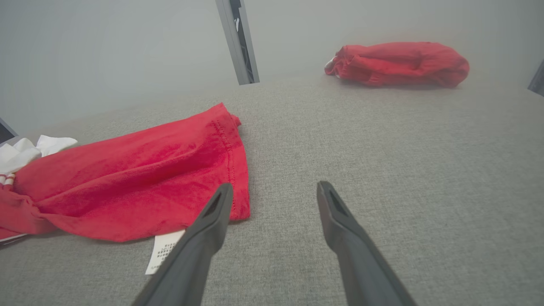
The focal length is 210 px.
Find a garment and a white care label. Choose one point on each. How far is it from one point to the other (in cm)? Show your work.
Garment: at (393, 63), depth ≈ 26.5 cm
White care label: at (167, 240), depth ≈ 16.1 cm
Difference across the image ≈ 30.6 cm
Depth difference = 26.5 - 16.1 = 10.4 cm
Distance = √(difference across the image² + depth difference²) = √(30.6² + 10.4²) = 32.3 cm
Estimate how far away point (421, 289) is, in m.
0.114
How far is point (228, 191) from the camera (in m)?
0.096
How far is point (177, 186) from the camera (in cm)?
18.6
